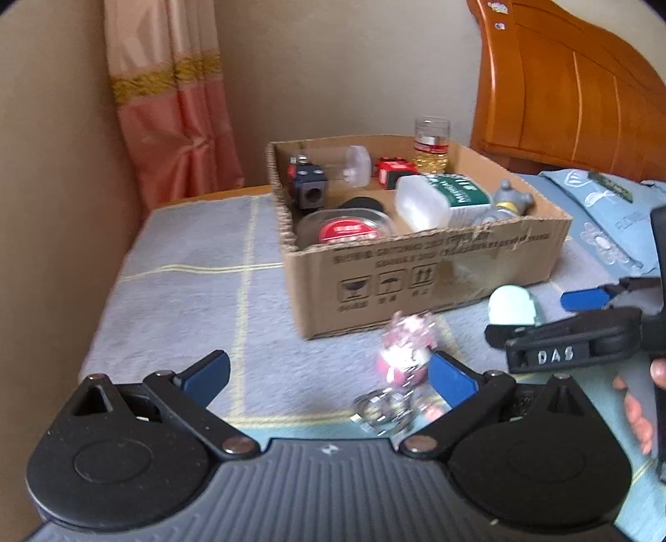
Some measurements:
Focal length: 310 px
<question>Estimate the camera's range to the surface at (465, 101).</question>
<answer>about 79.2 cm</answer>
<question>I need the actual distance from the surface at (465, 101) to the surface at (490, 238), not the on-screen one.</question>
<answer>about 86.0 cm</answer>
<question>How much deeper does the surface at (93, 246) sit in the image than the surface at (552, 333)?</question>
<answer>about 30.5 cm</answer>
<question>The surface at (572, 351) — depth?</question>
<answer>about 12.0 cm</answer>
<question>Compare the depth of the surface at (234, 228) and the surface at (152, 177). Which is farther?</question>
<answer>the surface at (152, 177)</answer>
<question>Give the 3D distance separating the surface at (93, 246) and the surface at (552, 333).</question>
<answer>about 64.7 cm</answer>
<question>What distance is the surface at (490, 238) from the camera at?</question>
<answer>about 19.5 cm</answer>
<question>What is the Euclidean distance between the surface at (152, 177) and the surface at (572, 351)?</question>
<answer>about 72.9 cm</answer>
